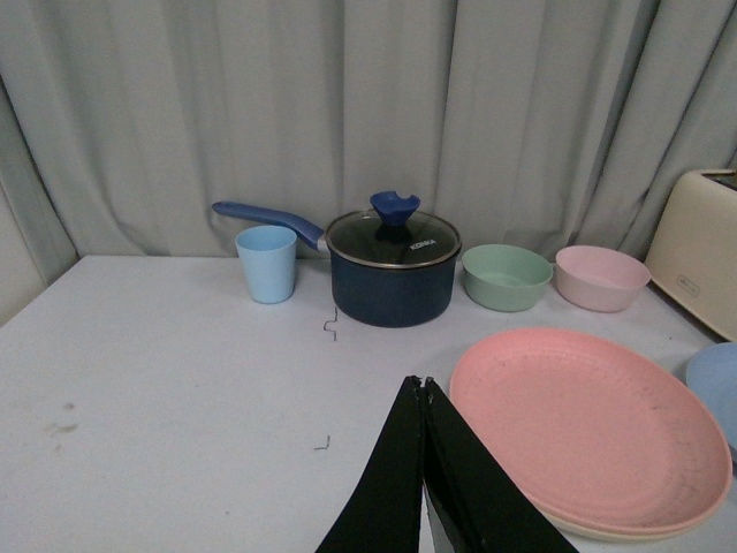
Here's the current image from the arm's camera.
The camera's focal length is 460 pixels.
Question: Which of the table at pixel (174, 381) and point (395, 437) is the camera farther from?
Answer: table at pixel (174, 381)

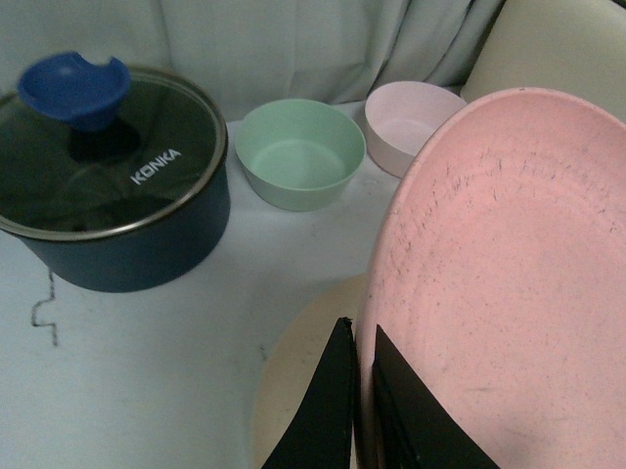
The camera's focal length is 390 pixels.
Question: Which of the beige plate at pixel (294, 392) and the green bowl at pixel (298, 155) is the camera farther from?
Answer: green bowl

